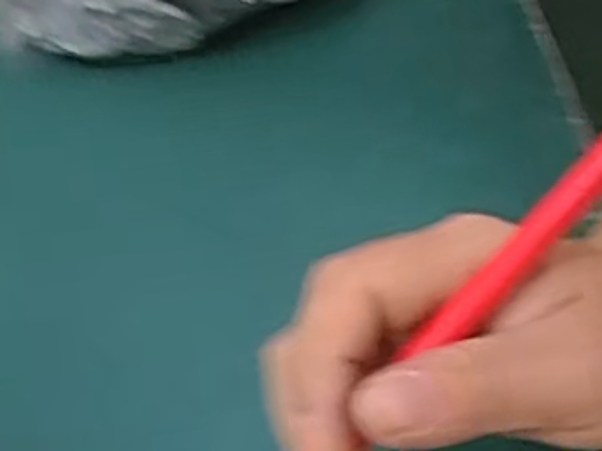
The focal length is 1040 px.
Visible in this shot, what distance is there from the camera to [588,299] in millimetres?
251

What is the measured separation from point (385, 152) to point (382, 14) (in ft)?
0.207

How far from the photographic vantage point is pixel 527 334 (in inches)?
9.45

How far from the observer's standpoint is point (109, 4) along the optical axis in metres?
0.412

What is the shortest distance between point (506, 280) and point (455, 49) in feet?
0.681

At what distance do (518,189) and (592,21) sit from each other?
938 millimetres

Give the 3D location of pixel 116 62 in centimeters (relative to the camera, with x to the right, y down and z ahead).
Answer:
(-7.8, -6.9, 44.0)

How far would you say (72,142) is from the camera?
432 millimetres

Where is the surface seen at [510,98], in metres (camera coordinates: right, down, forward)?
(0.085, -0.052, 0.424)

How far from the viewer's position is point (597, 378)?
0.781 ft

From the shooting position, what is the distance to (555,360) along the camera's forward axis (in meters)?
0.235

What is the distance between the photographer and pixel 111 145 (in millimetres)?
431

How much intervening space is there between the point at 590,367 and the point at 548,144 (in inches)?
7.61

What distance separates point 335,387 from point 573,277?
0.068 metres

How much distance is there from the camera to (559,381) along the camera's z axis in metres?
0.234

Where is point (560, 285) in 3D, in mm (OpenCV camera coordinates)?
(63, 14, 251)

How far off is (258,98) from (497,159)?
0.329 ft

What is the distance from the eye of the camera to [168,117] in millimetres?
432
